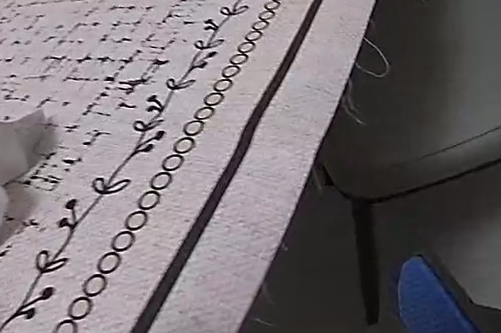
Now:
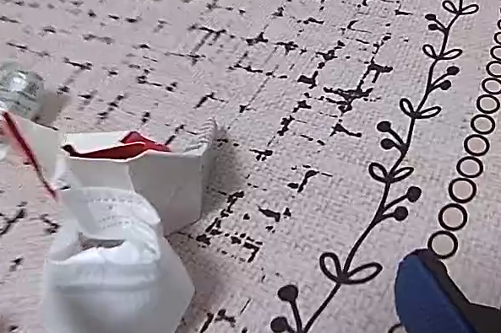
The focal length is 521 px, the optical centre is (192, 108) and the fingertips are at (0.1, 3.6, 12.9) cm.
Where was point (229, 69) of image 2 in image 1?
[63, 81]
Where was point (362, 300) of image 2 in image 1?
[115, 201]
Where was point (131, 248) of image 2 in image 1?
out of view
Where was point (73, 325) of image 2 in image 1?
out of view
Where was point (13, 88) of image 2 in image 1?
out of view
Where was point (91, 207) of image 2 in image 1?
out of view
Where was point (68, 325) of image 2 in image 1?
out of view
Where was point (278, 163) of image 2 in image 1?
[79, 131]
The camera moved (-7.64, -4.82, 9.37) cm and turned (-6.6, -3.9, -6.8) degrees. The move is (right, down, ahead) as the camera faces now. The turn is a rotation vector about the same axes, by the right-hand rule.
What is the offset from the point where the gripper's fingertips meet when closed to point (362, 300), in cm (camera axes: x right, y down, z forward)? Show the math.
Match in image 1: (115, 201)
Lens distortion: too large to triangulate
Depth ≈ 14.9 cm
Right of the camera ≈ 5.3 cm
Down from the camera ≈ 6.0 cm
From the fingertips = (right, down, depth) - fingertips = (5.3, 6.0, 14.9) - (0.1, 3.6, 12.9) = (5.2, 2.4, 2.0) cm
Is that point where the fingertips would close? no
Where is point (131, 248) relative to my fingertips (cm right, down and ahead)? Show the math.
Match in image 1: out of view, so can't triangulate
Depth ≈ 13.9 cm
Right of the camera = (x - centre x) · depth / focal length = (131 - 192) · 13.9 / 521 = -1.6 cm
Down from the camera = (y - centre y) · depth / focal length = (248 - 108) · 13.9 / 521 = 3.7 cm
From the fingertips = (right, down, depth) - fingertips = (-1.6, 3.7, 13.9) - (0.1, 3.6, 12.9) = (-1.7, 0.1, 1.0) cm
Is that point where the fingertips would close? maybe
